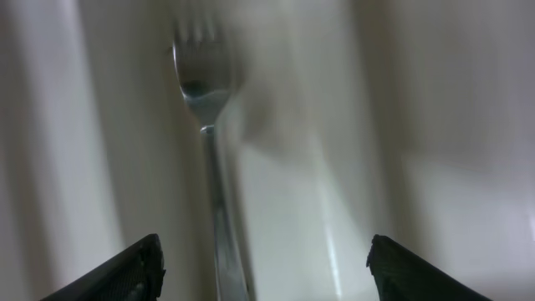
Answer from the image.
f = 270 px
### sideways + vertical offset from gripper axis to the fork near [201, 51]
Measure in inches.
left: 1.4 in / up: 2.3 in

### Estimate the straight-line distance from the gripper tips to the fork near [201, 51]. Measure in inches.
approximately 4.4 in

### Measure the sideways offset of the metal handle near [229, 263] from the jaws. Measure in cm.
left: 2.0 cm

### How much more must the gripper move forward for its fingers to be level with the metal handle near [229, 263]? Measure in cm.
approximately 4.0 cm

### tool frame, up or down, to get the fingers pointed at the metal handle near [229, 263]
down

